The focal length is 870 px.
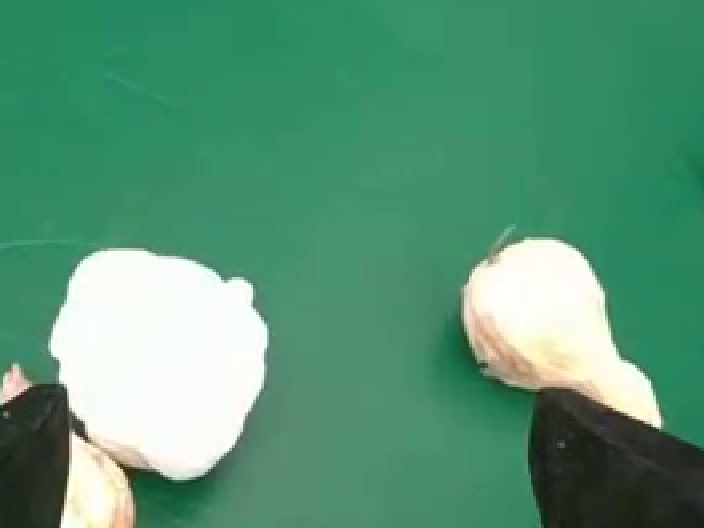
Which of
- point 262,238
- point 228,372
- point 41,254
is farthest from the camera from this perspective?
point 262,238

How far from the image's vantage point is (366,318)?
0.920ft

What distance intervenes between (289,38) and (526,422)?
0.287 m

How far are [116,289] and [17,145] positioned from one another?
10.5 cm

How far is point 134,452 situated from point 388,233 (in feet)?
0.434

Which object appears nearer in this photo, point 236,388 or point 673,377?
point 236,388

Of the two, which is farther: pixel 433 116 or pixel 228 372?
pixel 433 116

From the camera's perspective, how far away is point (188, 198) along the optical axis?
0.292 m

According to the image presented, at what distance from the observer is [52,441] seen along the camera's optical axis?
3.93 inches

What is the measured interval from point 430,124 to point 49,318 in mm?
174

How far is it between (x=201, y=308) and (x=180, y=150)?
10.7 centimetres

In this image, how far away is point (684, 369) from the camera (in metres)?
0.306

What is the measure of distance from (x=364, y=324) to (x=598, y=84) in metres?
0.185

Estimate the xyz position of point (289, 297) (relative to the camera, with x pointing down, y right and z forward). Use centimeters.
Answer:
(1.1, -2.1, 27.7)

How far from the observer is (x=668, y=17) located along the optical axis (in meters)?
0.453

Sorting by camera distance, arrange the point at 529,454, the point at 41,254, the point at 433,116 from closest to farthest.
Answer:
1. the point at 529,454
2. the point at 41,254
3. the point at 433,116

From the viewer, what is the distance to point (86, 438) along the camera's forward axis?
8.28 inches

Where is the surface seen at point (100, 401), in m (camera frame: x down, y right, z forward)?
(0.034, -0.062, 0.206)

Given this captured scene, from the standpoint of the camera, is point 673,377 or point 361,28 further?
point 361,28

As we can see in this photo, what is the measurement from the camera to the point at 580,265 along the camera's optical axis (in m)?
0.275

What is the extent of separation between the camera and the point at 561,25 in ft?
1.387

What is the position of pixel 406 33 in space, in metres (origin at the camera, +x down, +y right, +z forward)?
(-0.100, 0.022, 0.386)

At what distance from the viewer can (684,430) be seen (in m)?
0.289
